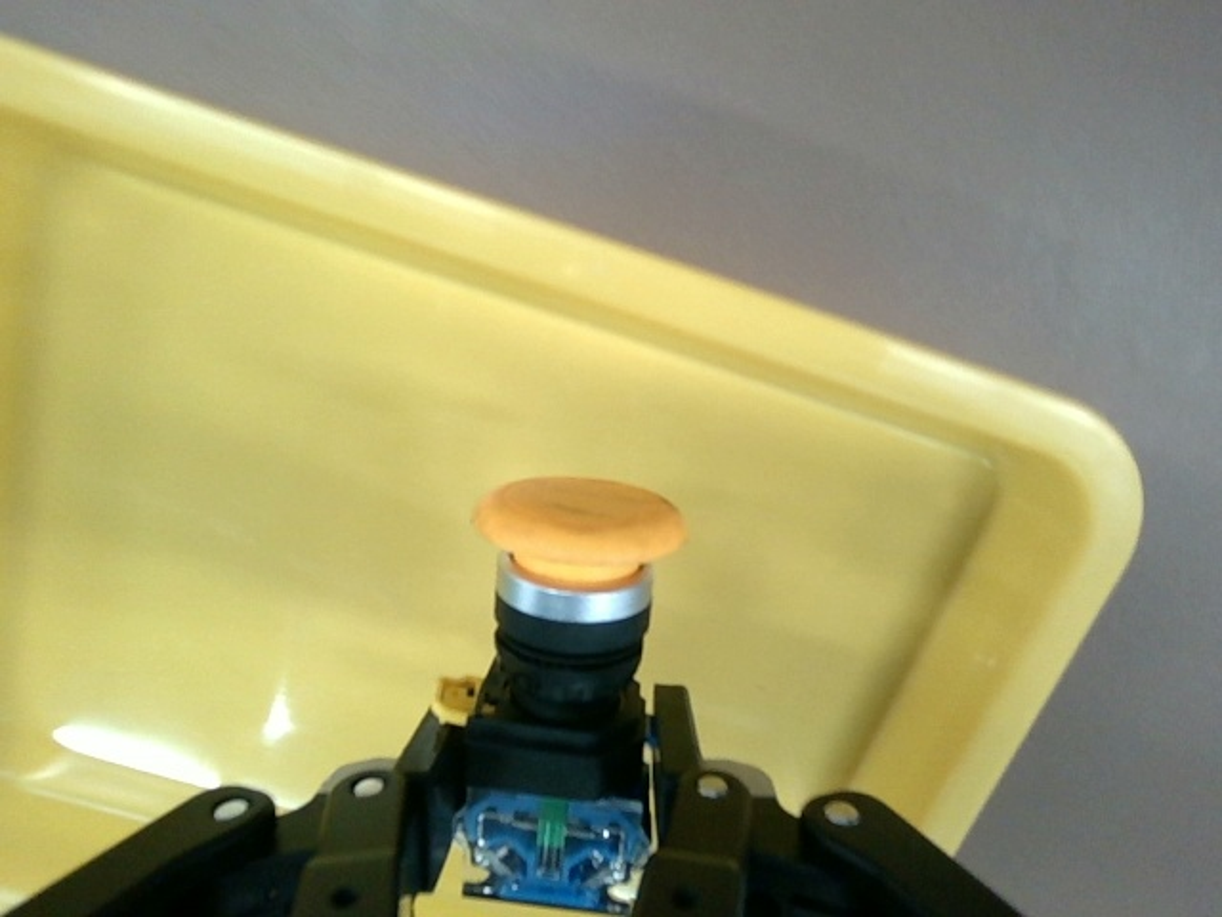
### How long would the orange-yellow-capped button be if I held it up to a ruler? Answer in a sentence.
That's around 3.9 cm.

